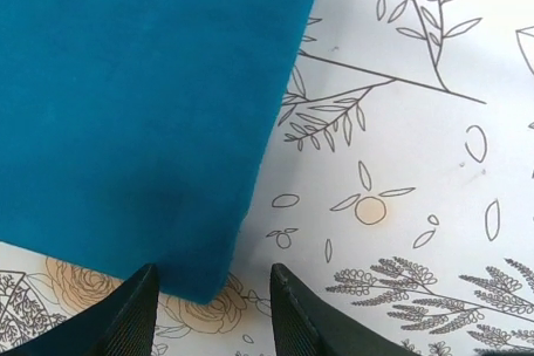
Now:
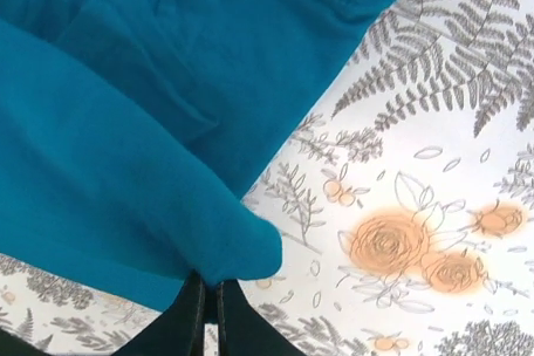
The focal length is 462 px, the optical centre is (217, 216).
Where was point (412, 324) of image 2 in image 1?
out of view
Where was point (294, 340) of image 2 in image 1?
[460, 326]
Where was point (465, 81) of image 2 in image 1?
out of view
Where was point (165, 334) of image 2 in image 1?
on the gripper
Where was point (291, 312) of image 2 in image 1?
[441, 264]
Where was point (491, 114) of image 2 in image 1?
out of view
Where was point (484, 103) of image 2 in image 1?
out of view
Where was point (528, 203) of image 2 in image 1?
out of view
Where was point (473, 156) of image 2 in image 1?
out of view
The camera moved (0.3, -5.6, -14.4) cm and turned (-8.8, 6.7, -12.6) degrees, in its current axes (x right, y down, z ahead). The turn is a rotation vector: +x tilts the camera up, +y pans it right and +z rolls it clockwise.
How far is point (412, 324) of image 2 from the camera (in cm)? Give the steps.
In image 1: out of view, so can't triangulate
Estimated depth ≈ 28.3 cm
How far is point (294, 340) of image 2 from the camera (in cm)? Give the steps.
In image 1: (460, 326)
Lens distortion: small
Without the rotation = (460, 326) rotated by (8.8, -6.7, 12.6) degrees = (369, 290)
Parallax in x = 369 − 294 = 75 px
Pixels from centre = 369 − 217 = 152 px
Depth = (focal length × move right − pixels from centre × move ahead) ÷ parallax = (462 × 0.3 − 152 × (-14.4)) ÷ 75 = (138.6 − (-2188.8)) ÷ 75 = 2327.4 ÷ 75 = 31.0 cm
